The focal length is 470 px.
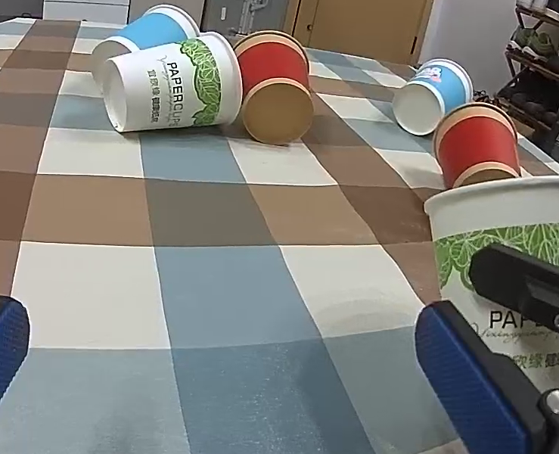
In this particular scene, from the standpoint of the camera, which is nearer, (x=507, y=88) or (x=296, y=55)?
(x=296, y=55)

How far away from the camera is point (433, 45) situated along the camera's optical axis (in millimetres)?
2630

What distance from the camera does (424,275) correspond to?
0.264m

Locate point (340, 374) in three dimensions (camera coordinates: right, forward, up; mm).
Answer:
(26, 189, -62)

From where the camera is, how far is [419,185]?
1.171ft

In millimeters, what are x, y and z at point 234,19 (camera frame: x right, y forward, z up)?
(-169, 1715, 820)

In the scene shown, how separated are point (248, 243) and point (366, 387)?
102mm

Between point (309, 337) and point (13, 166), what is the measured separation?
0.198 meters

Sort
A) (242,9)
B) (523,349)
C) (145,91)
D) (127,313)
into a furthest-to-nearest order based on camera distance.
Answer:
(242,9) → (145,91) → (127,313) → (523,349)

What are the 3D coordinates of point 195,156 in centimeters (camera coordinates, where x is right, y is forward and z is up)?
(-5.8, 31.6, 4.9)

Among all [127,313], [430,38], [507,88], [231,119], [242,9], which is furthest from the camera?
[430,38]

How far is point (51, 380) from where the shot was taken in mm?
148

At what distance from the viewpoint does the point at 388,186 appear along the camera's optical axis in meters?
0.347

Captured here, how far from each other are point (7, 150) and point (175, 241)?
0.440ft

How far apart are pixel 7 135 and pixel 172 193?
129 mm

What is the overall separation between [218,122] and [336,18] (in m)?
2.329

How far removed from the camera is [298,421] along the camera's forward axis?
6.48 inches

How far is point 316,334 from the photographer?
8.09 inches

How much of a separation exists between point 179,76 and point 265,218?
0.120 meters

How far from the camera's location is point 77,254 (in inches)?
8.07

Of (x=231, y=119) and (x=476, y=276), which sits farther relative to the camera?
(x=231, y=119)

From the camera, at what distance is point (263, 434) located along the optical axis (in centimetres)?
15.6
